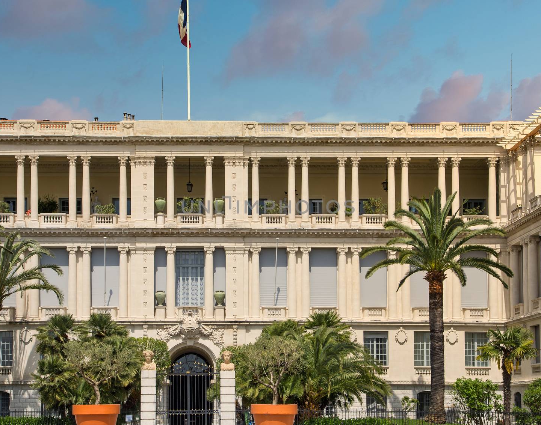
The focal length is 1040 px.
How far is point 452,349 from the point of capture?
7161 centimetres

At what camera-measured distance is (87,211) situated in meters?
72.7

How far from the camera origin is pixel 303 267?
72.7 meters

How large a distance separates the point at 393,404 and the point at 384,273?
926 centimetres

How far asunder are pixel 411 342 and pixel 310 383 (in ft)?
57.9

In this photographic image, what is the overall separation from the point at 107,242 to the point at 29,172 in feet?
31.0

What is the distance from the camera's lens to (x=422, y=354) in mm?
72047

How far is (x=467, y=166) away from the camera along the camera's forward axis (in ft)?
252

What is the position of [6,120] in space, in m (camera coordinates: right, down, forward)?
(-18.51, -6.47, 72.76)

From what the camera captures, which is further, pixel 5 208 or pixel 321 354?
pixel 5 208

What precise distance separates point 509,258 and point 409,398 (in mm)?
11969

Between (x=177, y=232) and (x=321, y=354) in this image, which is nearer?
(x=321, y=354)

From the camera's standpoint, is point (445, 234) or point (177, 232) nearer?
point (445, 234)

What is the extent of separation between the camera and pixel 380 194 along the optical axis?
253 feet

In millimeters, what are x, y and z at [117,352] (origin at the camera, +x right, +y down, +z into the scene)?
(-8482, 7753, 57588)

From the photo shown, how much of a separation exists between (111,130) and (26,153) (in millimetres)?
6176

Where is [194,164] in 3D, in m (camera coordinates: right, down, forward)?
(-5.61, -3.56, 76.52)

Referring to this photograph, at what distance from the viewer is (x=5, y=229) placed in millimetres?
71694

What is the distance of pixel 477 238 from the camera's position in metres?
72.9

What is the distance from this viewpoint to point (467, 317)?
72.2m

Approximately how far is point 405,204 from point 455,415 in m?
17.7
